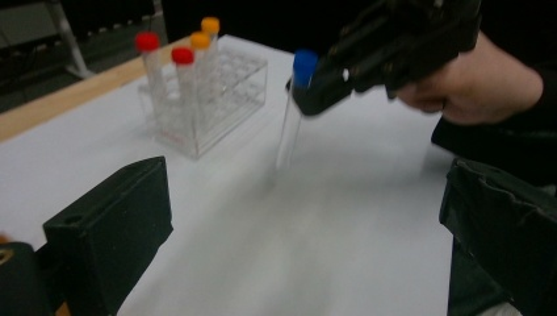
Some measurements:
(1) The spot at pixel column 235, row 171 and the spot at pixel column 440, row 57: which of them is farther from the lens?
(a) the spot at pixel column 440, row 57
(b) the spot at pixel column 235, row 171
Solution: b
(2) Tell me: the spot at pixel column 373, row 66 or the spot at pixel column 143, row 240, which is nearer the camera?
(a) the spot at pixel column 143, row 240
(b) the spot at pixel column 373, row 66
Solution: a
(3) Is distance camera to the spot at pixel column 76, row 58 smaller than 27 in?
(a) Yes
(b) No
Solution: b
(4) Checking: how far is the spot at pixel column 87, row 296 from my camera right now?
(a) 3.5 in
(b) 2.3 in
Solution: b
(5) Would you say the spot at pixel column 325, row 162 sits under 20 in away from the camera?
(a) No
(b) Yes
Solution: b
